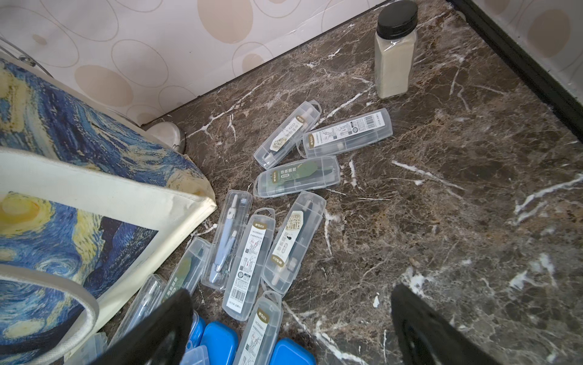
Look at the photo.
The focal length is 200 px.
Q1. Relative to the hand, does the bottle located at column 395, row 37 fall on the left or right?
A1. right

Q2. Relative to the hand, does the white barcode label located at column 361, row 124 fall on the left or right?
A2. right

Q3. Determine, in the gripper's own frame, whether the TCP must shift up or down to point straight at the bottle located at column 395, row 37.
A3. up

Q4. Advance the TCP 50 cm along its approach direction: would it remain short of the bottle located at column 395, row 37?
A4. no

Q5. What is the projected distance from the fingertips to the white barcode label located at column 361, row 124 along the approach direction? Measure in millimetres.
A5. 236

